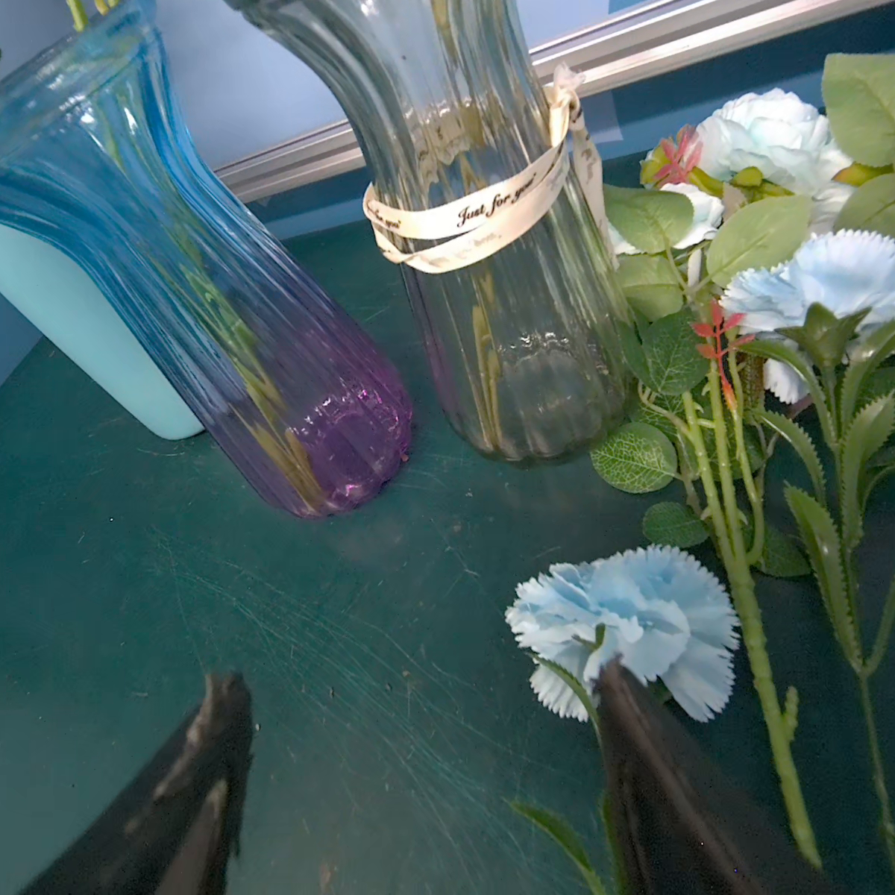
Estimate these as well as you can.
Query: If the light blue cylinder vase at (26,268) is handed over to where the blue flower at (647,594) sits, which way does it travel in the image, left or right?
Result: Right
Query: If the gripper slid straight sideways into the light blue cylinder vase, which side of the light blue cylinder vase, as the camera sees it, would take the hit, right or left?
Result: Right
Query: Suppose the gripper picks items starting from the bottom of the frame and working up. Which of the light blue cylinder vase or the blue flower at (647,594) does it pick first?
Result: The blue flower
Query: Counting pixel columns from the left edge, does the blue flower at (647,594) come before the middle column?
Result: No
